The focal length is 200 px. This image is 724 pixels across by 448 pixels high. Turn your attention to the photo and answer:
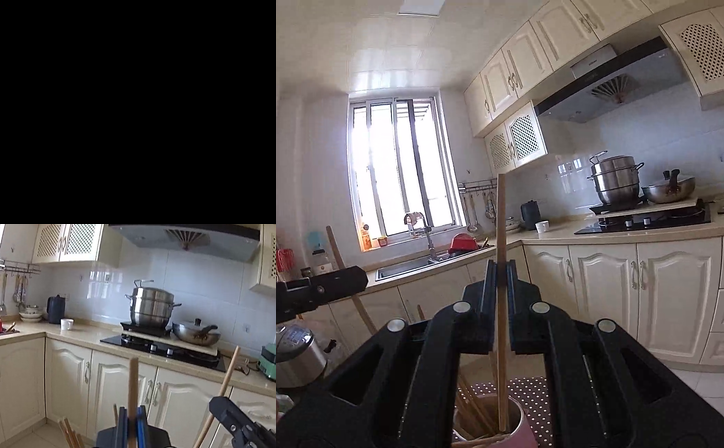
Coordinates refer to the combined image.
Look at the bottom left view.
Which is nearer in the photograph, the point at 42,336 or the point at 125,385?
the point at 125,385

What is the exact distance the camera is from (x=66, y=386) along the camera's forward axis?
4.329 feet

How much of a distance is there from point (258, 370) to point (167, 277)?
961 mm

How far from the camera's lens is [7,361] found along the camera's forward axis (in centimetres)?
104.1

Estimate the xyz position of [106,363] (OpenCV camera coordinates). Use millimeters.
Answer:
(-182, 156, 1177)

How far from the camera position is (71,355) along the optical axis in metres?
1.267

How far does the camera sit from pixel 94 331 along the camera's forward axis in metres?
1.522

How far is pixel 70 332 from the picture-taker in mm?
1405

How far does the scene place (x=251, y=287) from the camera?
1.248m

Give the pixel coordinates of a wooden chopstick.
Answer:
[133,392]

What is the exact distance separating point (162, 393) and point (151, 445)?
1026 mm

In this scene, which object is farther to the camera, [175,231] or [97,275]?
[97,275]

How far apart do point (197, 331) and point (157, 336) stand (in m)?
0.250

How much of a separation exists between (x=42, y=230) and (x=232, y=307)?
177.5 centimetres

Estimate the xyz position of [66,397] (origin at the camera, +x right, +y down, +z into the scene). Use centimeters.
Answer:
(-50.9, 43.2, 133.7)

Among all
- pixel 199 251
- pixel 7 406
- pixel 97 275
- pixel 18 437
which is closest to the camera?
pixel 7 406

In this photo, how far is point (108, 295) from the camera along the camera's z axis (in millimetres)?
1787

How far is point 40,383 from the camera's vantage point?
134.5cm
